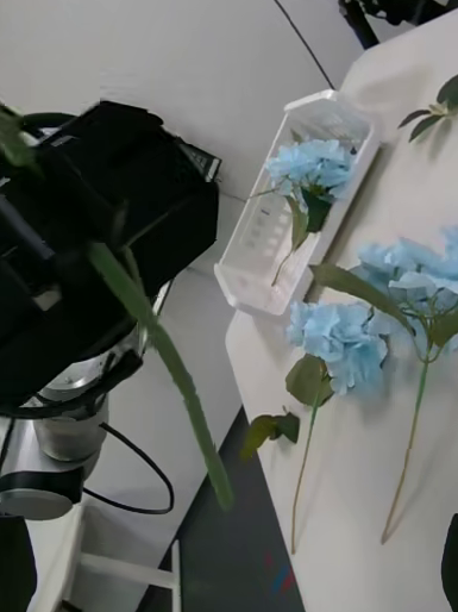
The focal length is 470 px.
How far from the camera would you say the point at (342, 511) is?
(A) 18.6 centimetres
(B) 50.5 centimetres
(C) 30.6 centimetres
(B)
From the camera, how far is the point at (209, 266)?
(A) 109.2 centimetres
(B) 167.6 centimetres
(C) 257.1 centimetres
(C)
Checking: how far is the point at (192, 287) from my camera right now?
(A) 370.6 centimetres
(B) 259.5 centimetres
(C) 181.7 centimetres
(B)
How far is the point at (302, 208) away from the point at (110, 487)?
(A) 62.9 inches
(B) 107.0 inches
(B)
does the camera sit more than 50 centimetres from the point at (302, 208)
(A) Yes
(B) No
(A)
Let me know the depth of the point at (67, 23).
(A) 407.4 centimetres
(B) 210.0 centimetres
(B)
